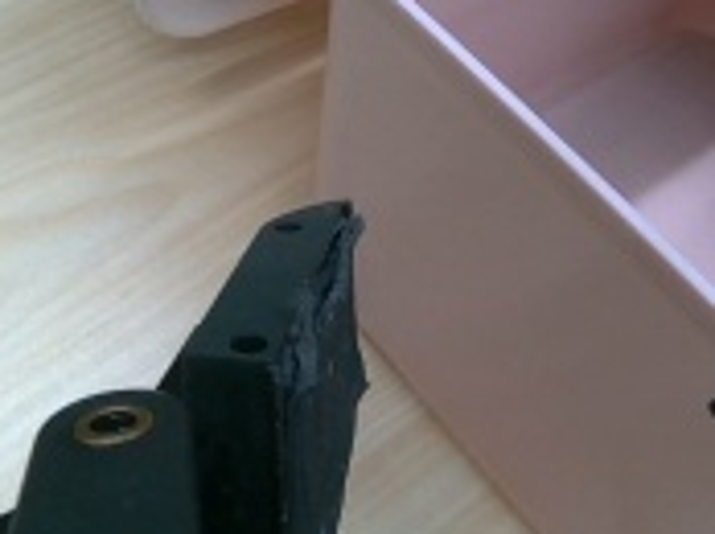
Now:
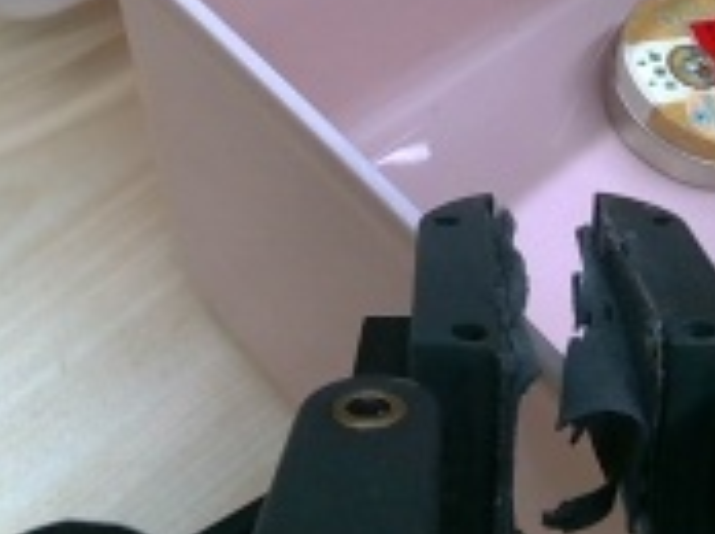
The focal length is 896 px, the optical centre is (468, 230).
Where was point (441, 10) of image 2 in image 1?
[545, 51]
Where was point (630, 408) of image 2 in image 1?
on the gripper
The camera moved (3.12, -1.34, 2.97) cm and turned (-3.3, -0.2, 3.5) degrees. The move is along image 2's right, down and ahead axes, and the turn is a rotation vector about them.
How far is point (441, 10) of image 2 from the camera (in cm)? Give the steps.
In image 1: (545, 51)
Lens distortion: small
With the camera's turn undone = (545, 51) rotated by (3.3, 0.2, -3.5) degrees = (536, -8)
Disparity in x = 536 - 441 = 95 px
Pixels from centre = 536 - 468 = 68 px
Depth = (focal length · move right - pixels from centre · move ahead) / disparity = (896 · 3.12 - 68 · 2.97) / 95 = (2795.52 - 201.96) / 95 = 2593.56 / 95 = 27.3 cm
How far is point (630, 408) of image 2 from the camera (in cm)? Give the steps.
In image 1: it moves with the camera, so can't triangulate
Depth by eye ≈ 8.1 cm
